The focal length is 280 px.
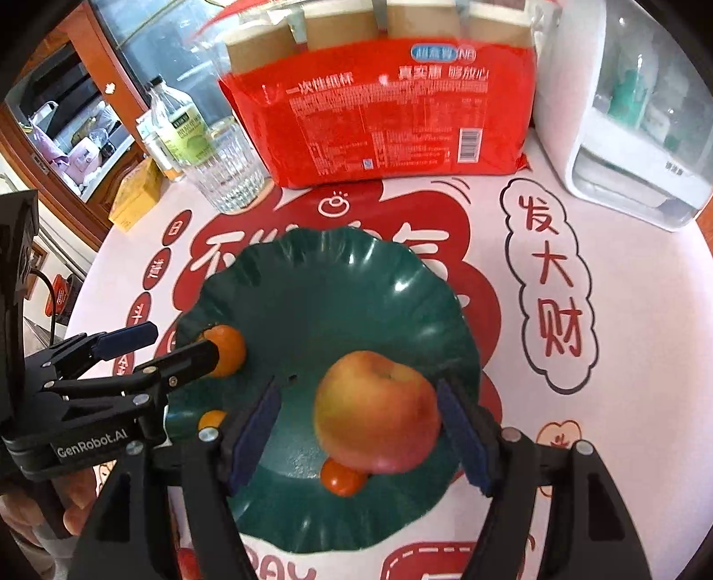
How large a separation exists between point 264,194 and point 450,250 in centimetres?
22.7

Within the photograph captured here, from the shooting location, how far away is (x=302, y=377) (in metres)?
0.19

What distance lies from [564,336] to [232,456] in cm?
22.4

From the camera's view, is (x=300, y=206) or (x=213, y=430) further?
(x=300, y=206)

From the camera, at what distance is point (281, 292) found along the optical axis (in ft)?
0.72

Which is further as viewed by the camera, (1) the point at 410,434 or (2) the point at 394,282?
(2) the point at 394,282

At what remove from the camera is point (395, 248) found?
199 mm

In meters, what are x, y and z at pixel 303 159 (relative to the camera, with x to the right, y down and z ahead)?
(-0.053, -0.131, 0.249)

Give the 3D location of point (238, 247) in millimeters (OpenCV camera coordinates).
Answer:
(-126, -47, 273)

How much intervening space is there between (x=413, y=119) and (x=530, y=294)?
0.580 feet

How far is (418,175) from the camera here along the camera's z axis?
0.27 metres

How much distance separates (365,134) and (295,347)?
0.632 ft

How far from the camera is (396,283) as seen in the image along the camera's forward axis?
19.3 cm

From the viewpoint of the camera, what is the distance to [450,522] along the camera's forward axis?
0.12m

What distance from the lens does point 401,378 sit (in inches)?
4.90

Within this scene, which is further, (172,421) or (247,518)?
(172,421)

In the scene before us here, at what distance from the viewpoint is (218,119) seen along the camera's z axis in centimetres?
34.1
